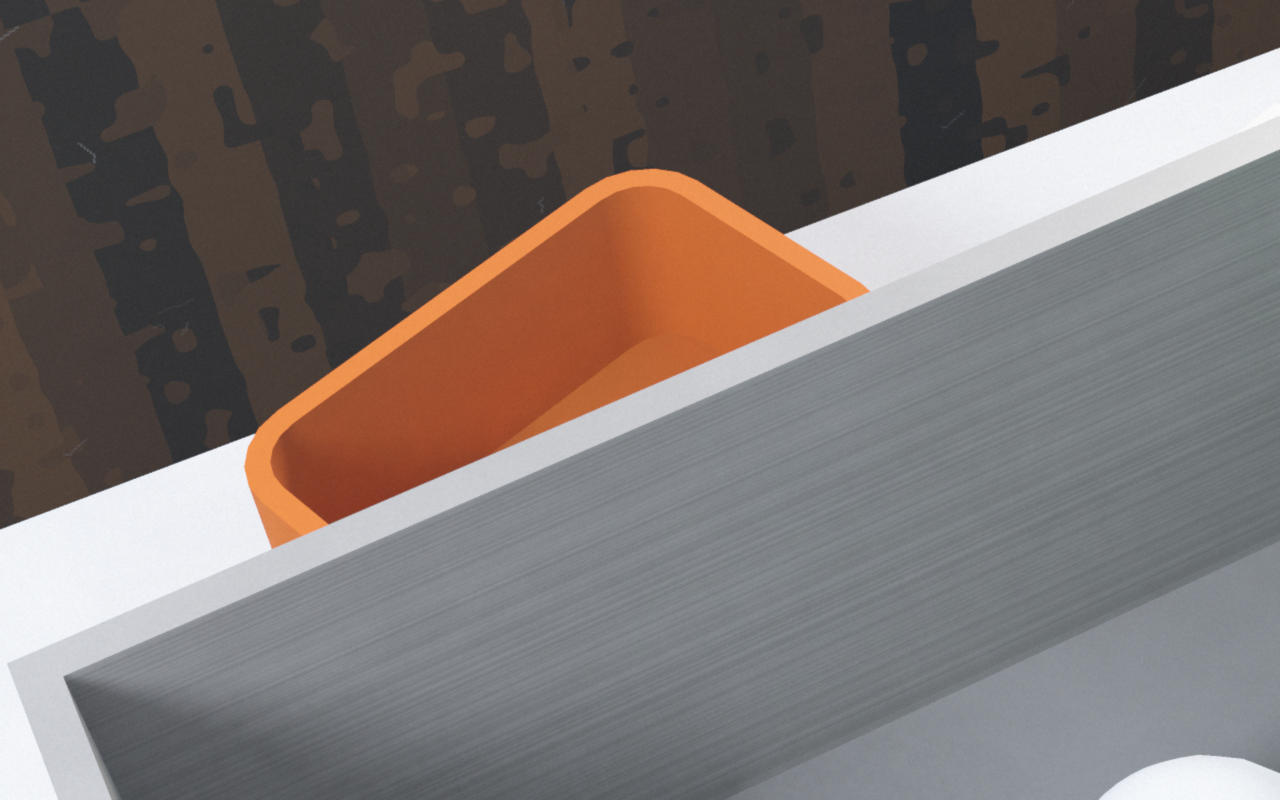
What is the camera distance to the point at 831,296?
0.604 m

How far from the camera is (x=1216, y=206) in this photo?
20.39 inches

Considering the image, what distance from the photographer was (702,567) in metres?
0.522

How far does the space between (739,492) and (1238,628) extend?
135mm

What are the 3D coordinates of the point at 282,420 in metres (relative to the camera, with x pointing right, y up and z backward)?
(-0.078, -0.004, -0.598)

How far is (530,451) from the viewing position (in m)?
0.489

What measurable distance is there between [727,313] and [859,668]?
0.379 feet

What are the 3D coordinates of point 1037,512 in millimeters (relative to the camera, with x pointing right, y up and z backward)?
(81, -23, -556)

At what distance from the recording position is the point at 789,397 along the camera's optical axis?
501 millimetres

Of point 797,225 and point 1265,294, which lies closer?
point 1265,294

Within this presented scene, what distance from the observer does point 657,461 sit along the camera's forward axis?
1.631ft

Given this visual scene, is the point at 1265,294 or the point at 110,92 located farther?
the point at 110,92

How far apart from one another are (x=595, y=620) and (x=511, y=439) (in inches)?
5.52

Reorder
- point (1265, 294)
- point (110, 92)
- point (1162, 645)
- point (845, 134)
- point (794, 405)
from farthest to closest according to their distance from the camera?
point (845, 134)
point (110, 92)
point (1162, 645)
point (1265, 294)
point (794, 405)

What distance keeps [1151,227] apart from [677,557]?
0.108 m

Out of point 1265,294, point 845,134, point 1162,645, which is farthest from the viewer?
point 845,134

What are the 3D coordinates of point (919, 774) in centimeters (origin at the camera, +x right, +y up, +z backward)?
(5.8, -7.8, -57.1)

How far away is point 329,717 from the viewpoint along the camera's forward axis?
1.653 feet

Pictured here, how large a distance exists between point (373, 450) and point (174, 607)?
0.149 metres

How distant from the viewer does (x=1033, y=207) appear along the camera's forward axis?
689 millimetres

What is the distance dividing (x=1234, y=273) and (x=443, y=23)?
1.310 feet

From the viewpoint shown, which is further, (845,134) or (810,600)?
(845,134)

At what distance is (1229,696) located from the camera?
1.882 feet
